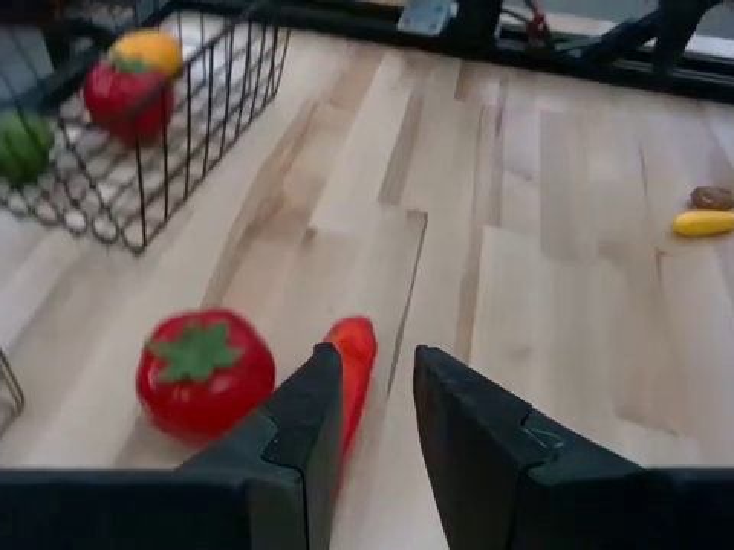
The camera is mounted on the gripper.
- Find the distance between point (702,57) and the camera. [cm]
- About 58.6 centimeters from the camera.
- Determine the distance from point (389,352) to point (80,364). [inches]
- 7.3 inches or so.
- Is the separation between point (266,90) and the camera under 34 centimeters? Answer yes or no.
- no
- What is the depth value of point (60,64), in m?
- Around 0.503 meters.
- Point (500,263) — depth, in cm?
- About 37.2 centimeters.
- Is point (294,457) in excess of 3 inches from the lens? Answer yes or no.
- no
